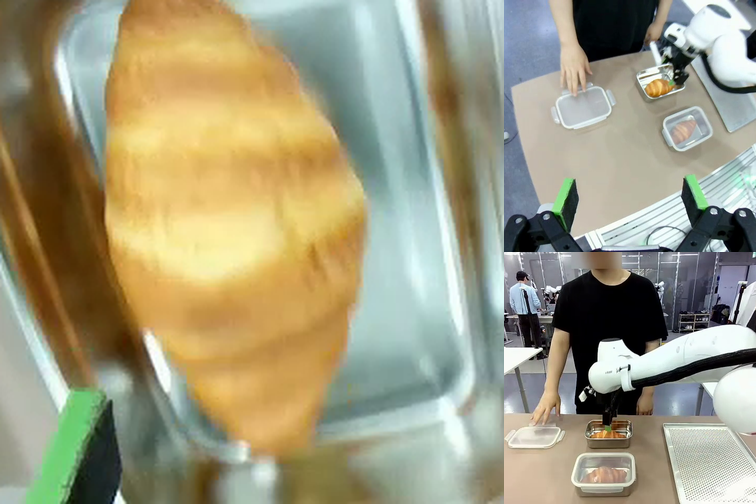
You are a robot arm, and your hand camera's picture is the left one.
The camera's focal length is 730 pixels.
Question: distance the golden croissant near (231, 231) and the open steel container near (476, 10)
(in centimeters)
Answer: 7.6 centimeters

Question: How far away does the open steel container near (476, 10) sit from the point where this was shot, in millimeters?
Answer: 157 millimeters

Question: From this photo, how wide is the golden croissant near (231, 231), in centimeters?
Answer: 6.7 centimeters

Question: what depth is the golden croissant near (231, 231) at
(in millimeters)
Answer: 168 millimeters

